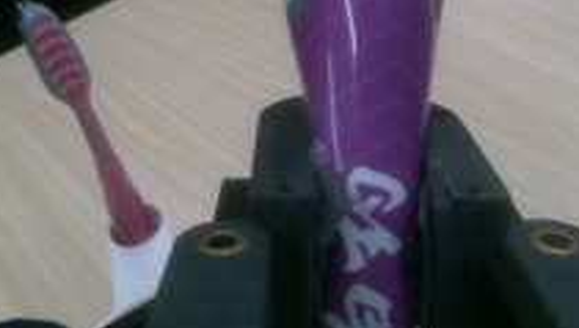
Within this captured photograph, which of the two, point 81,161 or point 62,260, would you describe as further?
point 81,161

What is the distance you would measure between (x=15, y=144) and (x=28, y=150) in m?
0.014

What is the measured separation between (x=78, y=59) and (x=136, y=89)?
26.9 centimetres

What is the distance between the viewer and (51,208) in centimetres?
36.8

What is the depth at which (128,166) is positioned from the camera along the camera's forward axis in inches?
15.12

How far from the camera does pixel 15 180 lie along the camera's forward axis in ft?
1.278

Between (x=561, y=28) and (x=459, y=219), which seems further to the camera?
(x=561, y=28)

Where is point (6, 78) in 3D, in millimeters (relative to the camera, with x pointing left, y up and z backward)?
(225, 68, -473)

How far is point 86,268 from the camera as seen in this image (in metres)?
0.333

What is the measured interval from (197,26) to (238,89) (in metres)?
0.099

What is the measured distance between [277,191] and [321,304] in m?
0.018

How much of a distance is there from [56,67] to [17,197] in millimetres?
237

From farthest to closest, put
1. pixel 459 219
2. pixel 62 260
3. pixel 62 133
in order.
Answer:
pixel 62 133 > pixel 62 260 > pixel 459 219

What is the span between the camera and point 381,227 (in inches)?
3.13

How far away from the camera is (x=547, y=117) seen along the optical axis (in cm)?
36.2

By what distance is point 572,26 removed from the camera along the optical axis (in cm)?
42.0

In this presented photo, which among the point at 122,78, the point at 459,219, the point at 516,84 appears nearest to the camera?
the point at 459,219

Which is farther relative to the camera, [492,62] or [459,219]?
[492,62]

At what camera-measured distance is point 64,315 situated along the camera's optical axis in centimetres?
31.5

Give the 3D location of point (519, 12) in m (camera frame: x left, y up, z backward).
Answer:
(-0.173, 0.114, -0.438)

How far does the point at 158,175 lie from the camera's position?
14.75 inches

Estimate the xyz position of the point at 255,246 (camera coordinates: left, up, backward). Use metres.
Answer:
(0.004, -0.009, -0.068)

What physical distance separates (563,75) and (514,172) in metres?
0.095
